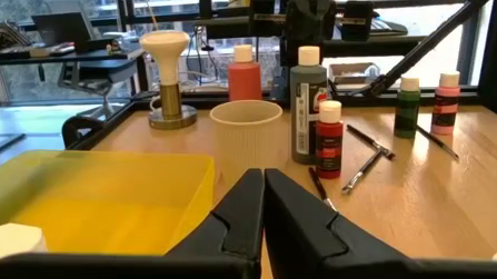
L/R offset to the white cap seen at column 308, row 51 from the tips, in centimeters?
Should be 9.6 cm right.

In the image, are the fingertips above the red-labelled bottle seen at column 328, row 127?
No.

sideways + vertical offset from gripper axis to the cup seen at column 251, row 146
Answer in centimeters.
The alignment correction needed for the cup seen at column 251, row 146 in the gripper's frame is 1.6 cm right and 10.4 cm down.

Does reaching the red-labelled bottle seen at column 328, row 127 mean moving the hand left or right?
Looks like right.

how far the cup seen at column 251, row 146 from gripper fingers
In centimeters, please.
Looks like 28.5 cm.

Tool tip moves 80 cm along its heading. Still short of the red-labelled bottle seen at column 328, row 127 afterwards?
No.

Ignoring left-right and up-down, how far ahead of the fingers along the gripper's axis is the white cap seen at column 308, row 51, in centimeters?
It's 38.1 cm.

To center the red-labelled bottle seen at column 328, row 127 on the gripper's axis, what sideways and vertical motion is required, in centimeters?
The gripper should go 11.5 cm right and 10.4 cm down.

